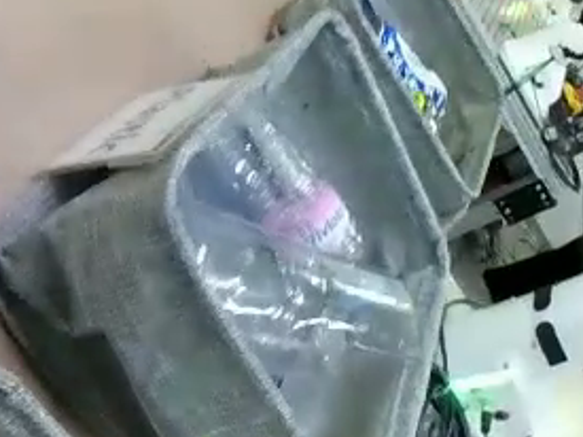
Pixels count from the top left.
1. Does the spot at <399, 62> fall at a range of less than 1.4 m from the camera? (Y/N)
Y
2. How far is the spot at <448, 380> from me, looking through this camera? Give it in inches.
around 35.7 in
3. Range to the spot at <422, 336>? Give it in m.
around 0.507 m
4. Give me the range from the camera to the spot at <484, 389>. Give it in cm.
around 91.3 cm
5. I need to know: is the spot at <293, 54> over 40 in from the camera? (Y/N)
N
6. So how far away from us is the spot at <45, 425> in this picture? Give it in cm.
around 26.2 cm
